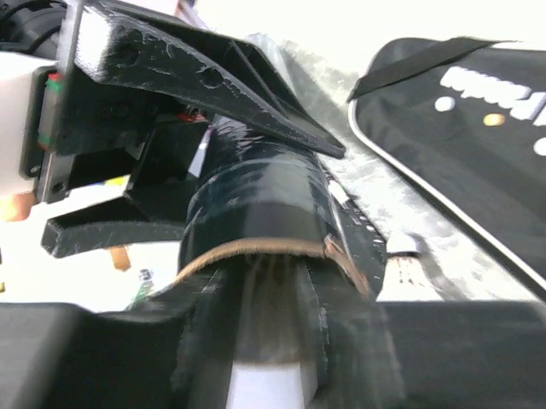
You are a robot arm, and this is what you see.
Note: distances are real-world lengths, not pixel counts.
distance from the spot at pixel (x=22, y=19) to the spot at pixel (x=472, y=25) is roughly 0.311 metres
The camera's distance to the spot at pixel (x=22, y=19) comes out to 0.154 metres.
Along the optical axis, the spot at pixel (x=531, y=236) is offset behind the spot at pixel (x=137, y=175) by 0.038 metres.
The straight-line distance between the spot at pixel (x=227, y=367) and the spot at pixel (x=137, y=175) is 0.115 metres.
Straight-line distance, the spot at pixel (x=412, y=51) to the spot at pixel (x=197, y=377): 0.300 metres.
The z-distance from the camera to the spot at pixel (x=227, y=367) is 0.116 metres.
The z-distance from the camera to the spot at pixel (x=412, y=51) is 0.285 metres.
